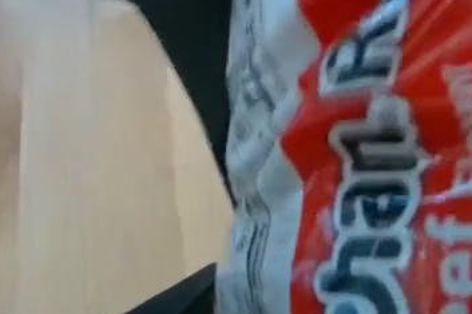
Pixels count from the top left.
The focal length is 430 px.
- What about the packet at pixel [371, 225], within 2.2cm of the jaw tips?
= Nope
